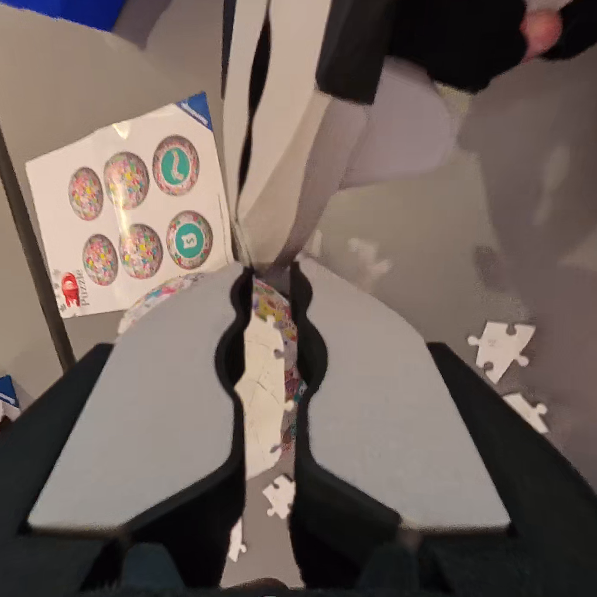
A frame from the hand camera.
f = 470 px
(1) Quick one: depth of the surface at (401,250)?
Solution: 30.5 cm
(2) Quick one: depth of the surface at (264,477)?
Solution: 37.4 cm
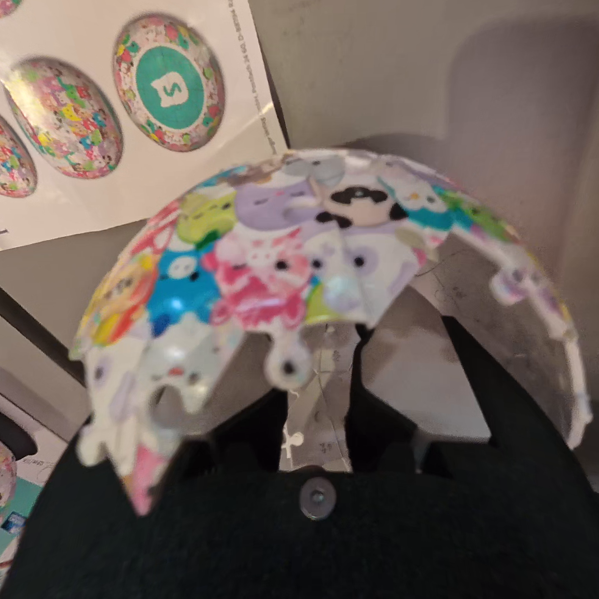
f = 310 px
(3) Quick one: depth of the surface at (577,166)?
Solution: 11.0 cm
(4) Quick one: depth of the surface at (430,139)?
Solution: 11.5 cm
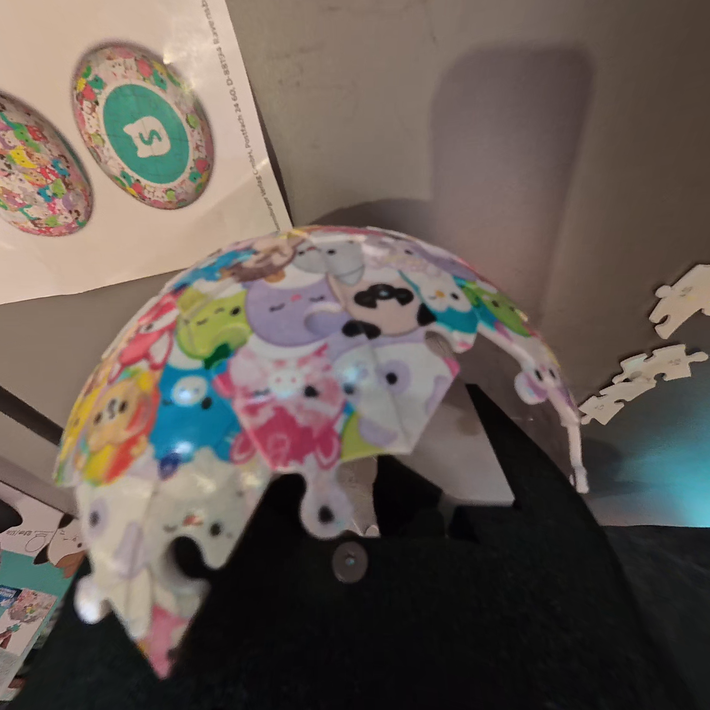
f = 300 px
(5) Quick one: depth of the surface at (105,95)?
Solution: 9.8 cm
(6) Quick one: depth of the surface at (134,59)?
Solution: 9.2 cm
